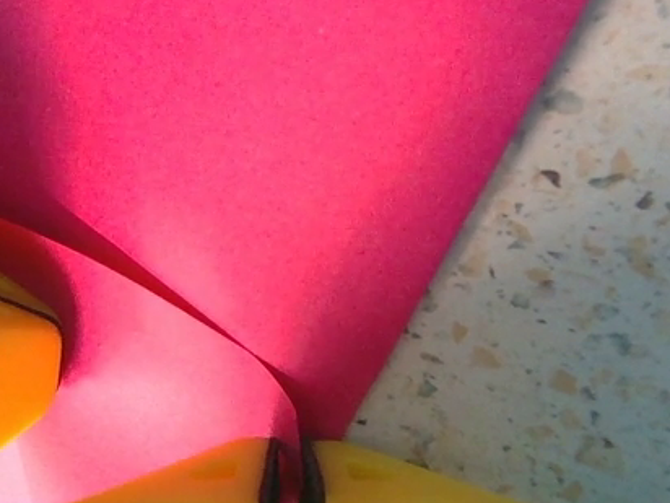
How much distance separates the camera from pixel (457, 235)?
around 7.8 centimeters
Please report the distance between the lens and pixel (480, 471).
around 8.6 centimeters
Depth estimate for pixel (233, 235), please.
around 8.6 centimeters
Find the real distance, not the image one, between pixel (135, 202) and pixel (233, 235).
around 1.6 centimeters
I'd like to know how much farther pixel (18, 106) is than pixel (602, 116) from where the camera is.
around 2.3 centimeters
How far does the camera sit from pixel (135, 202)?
around 9.0 centimeters
